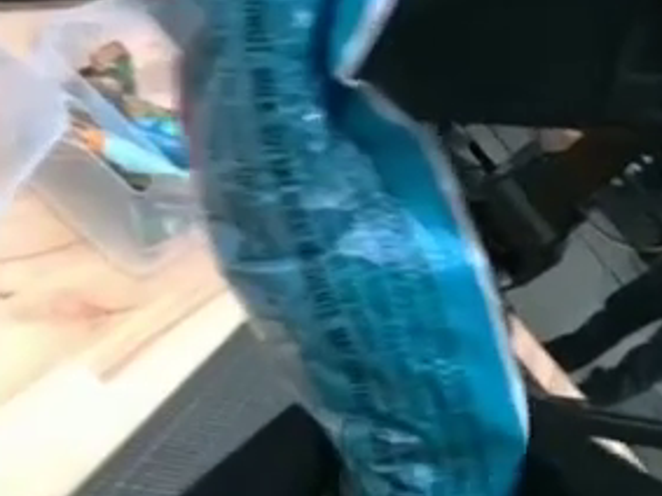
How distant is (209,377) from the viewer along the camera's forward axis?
1.436 ft

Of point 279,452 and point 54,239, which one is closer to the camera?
point 279,452

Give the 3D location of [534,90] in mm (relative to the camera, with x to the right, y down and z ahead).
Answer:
(23, -17, 85)

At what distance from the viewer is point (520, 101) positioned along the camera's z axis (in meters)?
0.085

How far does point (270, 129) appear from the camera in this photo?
7.8 centimetres

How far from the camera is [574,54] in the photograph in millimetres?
85

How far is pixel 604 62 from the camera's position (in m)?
0.087

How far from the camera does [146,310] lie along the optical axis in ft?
1.428

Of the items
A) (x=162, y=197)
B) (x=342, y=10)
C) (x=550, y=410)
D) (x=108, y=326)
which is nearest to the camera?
(x=342, y=10)

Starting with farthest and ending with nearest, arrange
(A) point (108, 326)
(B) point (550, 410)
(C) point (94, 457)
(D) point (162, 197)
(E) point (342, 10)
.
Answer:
1. (B) point (550, 410)
2. (D) point (162, 197)
3. (A) point (108, 326)
4. (C) point (94, 457)
5. (E) point (342, 10)

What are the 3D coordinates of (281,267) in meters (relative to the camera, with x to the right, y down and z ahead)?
(-0.005, 0.002, 0.080)

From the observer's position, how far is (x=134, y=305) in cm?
43.1

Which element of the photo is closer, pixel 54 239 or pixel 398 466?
pixel 398 466

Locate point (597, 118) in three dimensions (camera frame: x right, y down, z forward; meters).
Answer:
(0.031, -0.015, 0.089)

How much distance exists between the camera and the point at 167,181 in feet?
1.467

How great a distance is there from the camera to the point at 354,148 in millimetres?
79

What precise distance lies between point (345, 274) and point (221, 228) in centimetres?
1.5

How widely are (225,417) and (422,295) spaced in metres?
0.365

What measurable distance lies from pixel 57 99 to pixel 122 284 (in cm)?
11.6

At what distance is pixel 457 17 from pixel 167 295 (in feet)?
1.294

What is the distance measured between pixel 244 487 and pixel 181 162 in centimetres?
40.3
